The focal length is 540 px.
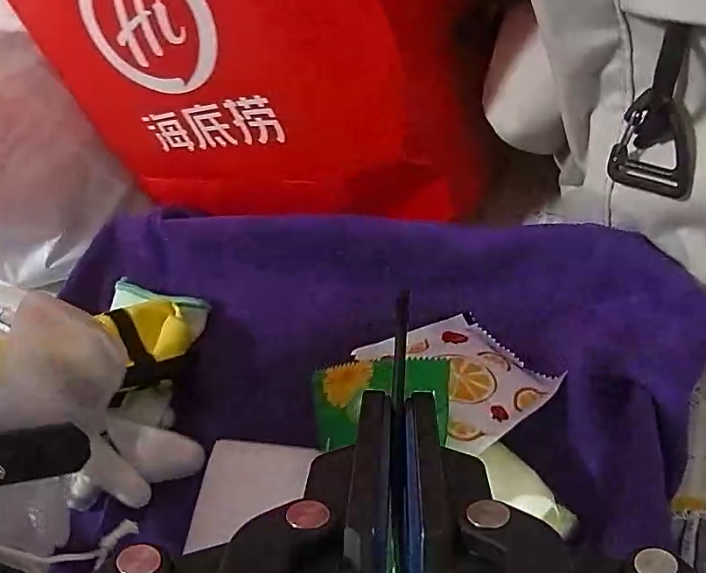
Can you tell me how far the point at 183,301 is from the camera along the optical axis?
286 millimetres

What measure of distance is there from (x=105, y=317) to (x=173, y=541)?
0.378 ft

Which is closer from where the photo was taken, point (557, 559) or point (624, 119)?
point (557, 559)

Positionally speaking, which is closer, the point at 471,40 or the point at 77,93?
the point at 471,40

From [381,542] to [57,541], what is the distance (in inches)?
7.96

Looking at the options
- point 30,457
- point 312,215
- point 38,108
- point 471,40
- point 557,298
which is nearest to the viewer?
point 30,457

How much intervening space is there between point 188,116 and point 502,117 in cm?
15.5

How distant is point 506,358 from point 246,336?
13.7 cm

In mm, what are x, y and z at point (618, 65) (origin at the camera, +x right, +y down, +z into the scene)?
(94, -79, 165)

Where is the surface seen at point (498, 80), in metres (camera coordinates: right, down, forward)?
(0.062, -0.089, 0.216)

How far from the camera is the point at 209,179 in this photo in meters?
0.297

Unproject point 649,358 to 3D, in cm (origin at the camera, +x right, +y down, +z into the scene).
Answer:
(9.9, 2.5, 16.0)

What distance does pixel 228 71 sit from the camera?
22.1 cm

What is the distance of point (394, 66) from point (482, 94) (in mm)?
69

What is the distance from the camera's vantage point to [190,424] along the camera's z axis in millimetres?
257

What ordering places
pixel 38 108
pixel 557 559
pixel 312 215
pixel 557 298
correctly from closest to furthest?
pixel 557 559 < pixel 557 298 < pixel 312 215 < pixel 38 108

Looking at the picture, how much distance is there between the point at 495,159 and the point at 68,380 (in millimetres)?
229

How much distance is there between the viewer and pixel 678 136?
6.15 inches

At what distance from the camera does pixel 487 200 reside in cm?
27.8

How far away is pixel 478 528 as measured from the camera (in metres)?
0.074

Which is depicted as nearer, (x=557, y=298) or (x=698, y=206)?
(x=698, y=206)

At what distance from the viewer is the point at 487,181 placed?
10.79 inches

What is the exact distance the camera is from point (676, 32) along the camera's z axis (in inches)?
5.43
